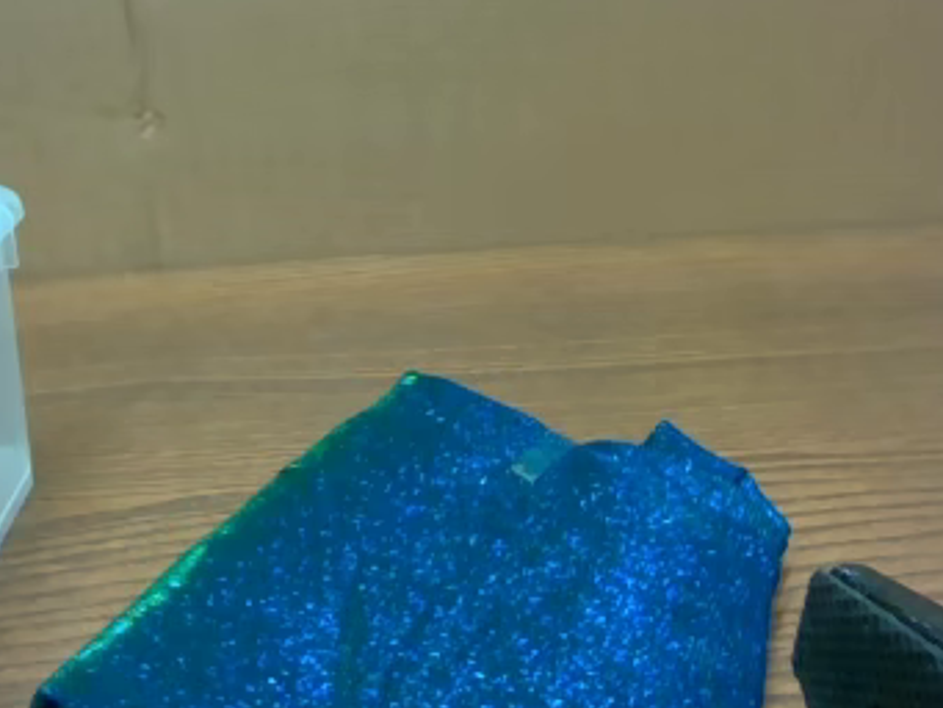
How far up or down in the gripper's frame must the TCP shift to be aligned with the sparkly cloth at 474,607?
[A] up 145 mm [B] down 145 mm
B
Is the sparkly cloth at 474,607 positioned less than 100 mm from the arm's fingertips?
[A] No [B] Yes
A
